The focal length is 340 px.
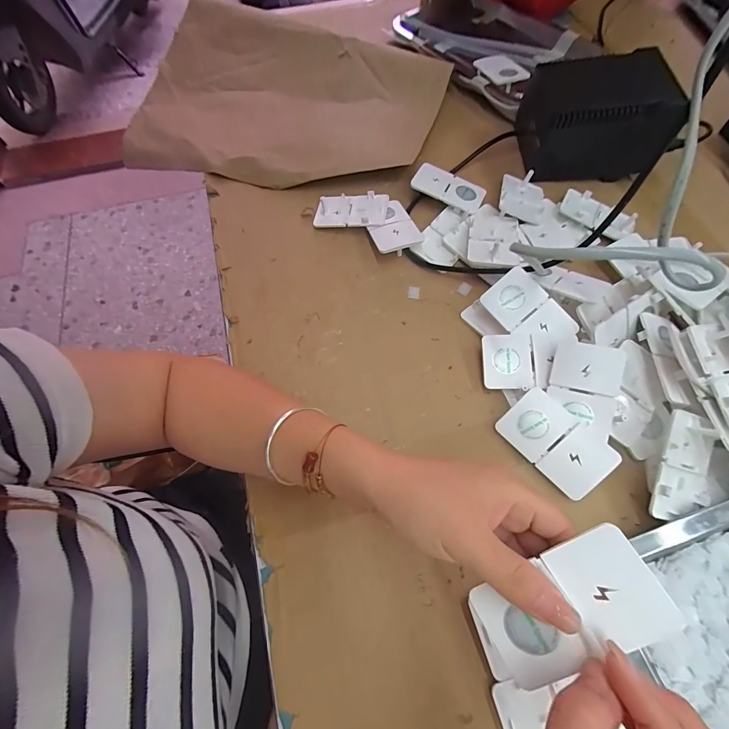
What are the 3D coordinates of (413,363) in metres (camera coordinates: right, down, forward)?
(0.050, -0.001, 0.346)

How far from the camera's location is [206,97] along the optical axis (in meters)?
0.541

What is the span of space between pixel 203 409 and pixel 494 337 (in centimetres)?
26.8

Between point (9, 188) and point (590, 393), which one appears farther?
point (9, 188)

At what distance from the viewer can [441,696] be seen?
9.52 inches

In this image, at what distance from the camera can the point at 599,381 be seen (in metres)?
0.295

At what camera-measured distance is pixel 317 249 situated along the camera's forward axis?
1.358 feet

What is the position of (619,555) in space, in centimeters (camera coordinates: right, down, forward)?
(12.7, 9.5, 17.2)

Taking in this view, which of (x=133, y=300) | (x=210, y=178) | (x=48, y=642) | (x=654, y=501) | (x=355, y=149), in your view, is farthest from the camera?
(x=133, y=300)

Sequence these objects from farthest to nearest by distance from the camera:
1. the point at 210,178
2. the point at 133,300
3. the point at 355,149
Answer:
the point at 133,300 → the point at 355,149 → the point at 210,178

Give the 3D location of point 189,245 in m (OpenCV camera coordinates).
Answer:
(-0.745, -0.507, 1.472)

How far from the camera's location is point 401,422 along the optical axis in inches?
12.71

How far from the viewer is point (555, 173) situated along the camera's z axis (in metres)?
0.426

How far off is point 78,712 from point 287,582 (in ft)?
0.445

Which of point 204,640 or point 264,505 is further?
point 264,505

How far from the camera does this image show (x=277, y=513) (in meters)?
0.291

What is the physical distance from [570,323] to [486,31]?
0.631 m

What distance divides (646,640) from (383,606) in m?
0.164

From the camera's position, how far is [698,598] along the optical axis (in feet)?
0.829

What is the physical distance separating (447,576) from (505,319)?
0.232 m

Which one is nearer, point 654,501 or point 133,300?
point 654,501

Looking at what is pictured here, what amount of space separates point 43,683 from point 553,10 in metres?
1.035

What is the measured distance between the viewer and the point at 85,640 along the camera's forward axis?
160mm
